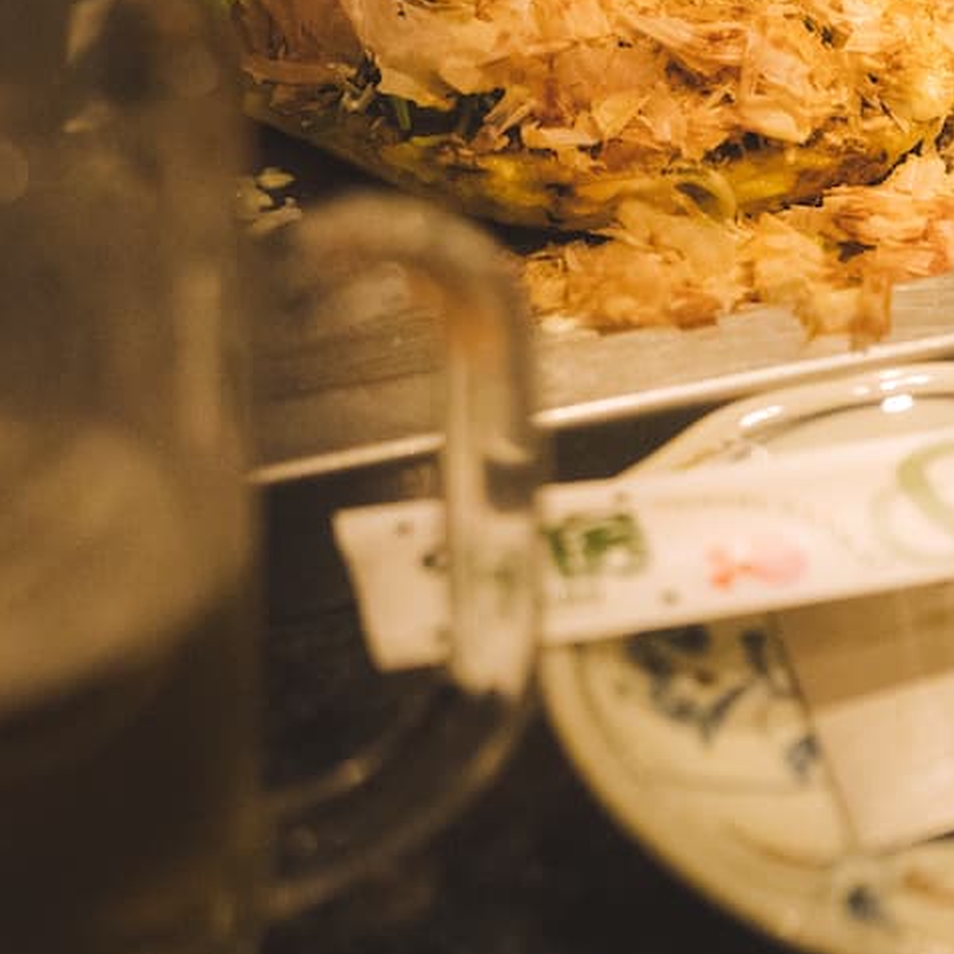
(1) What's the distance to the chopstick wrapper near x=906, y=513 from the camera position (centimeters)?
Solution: 56 cm.
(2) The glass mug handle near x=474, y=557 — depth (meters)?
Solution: 0.52 m.
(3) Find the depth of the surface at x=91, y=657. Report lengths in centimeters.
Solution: 49 cm.
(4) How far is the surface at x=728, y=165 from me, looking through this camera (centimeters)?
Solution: 70 cm.
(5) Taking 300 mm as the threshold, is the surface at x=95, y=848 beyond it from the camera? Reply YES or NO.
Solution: YES.
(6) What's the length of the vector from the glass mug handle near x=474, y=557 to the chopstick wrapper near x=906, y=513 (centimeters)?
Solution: 8 cm.
